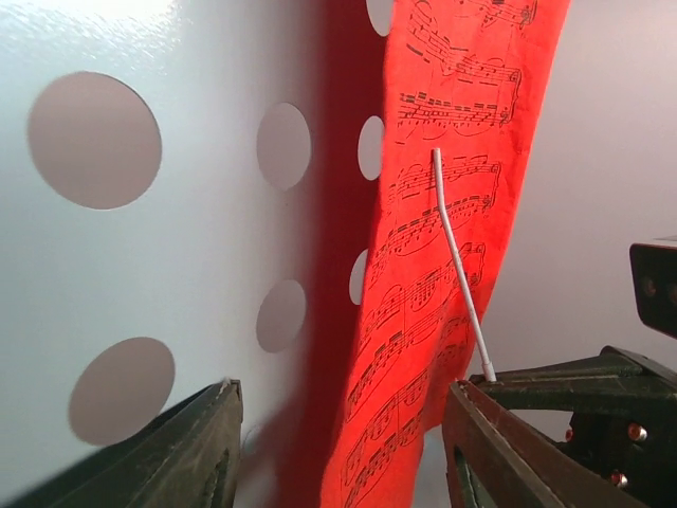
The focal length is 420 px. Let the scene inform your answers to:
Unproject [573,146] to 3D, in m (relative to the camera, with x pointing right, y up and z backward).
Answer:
(0.282, 0.133, -0.491)

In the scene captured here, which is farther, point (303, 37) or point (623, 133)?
point (623, 133)

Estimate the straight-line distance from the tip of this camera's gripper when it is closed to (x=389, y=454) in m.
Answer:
0.10

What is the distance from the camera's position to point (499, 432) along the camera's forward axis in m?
0.07

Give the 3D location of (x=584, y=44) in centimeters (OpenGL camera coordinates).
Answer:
(27.9, 24.1, -46.3)

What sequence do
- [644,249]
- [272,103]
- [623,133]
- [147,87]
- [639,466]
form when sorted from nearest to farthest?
1. [147,87]
2. [272,103]
3. [639,466]
4. [644,249]
5. [623,133]

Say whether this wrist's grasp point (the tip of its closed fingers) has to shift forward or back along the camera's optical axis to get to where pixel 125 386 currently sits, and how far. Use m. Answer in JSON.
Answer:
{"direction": "back", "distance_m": 0.026}

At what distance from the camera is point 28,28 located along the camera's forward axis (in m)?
0.05

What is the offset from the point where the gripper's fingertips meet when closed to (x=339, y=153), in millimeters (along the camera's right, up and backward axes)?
(0, 63, -21)

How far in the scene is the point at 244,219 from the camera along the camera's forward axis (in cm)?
9.0

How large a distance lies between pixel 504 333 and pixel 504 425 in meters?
0.54

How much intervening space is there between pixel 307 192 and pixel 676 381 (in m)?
0.18

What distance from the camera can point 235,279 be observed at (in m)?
0.09

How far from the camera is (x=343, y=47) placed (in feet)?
0.35

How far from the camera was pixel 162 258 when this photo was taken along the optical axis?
71 millimetres

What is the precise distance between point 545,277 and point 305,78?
518mm

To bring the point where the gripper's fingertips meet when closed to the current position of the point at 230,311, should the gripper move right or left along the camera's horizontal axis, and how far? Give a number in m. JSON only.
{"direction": "left", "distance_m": 0.023}

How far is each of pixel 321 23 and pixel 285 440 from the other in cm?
10.9

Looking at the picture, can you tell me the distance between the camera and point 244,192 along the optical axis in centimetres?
8.8

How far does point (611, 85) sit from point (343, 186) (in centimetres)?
49.3

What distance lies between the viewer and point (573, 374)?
0.19m

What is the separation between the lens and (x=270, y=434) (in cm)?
10.9

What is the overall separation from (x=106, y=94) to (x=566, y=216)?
0.55m

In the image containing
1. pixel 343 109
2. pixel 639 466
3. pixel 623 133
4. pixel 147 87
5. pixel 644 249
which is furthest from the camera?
pixel 623 133

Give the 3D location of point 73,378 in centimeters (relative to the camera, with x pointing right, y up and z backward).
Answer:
(-3.9, -1.8, -6.1)

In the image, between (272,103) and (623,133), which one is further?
(623,133)
